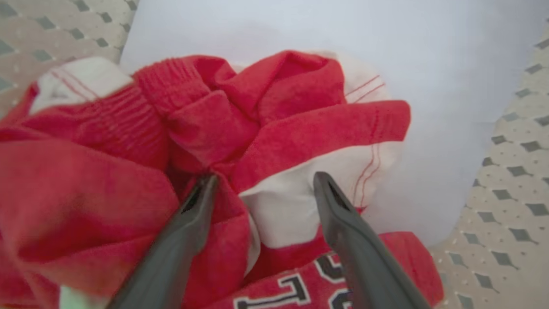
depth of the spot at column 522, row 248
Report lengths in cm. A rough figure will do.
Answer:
9 cm
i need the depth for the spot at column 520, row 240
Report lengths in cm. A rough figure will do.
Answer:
10 cm
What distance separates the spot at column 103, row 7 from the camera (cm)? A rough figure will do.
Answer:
12 cm
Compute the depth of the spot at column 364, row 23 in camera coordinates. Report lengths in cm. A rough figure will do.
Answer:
13 cm
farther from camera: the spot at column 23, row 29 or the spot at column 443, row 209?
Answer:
The spot at column 443, row 209
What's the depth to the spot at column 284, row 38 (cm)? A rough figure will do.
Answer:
14 cm
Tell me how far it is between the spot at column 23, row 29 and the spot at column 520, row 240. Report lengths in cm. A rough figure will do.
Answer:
22 cm
